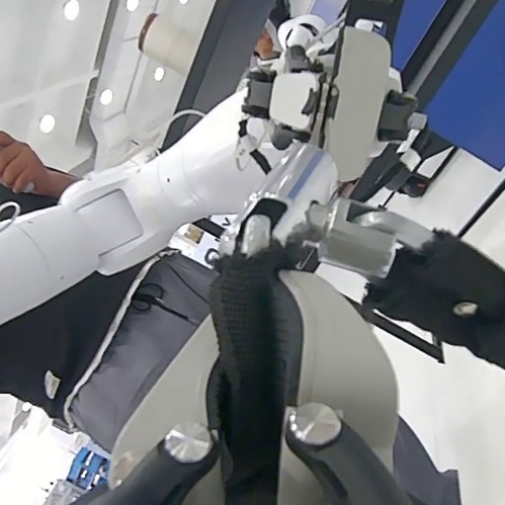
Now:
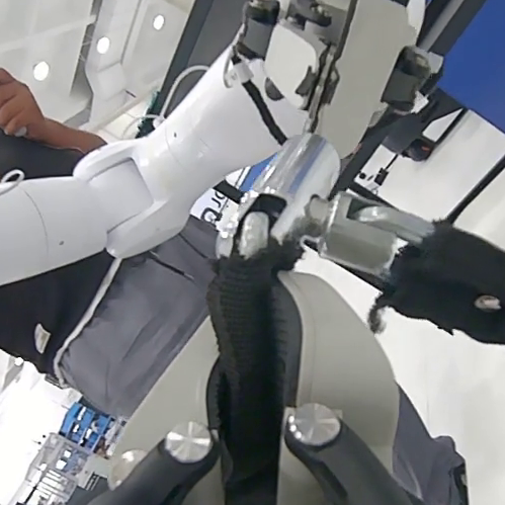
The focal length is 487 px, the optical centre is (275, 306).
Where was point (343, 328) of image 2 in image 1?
moved
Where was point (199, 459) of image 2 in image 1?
on the gripper
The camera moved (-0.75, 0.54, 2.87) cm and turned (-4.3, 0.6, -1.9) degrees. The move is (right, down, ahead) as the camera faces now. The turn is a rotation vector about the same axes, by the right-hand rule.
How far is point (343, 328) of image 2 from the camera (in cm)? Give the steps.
In image 1: it moved, so can't triangulate
Depth ≈ 10.6 cm
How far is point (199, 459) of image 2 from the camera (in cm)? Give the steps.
In image 1: it moves with the camera, so can't triangulate
Depth ≈ 8.7 cm
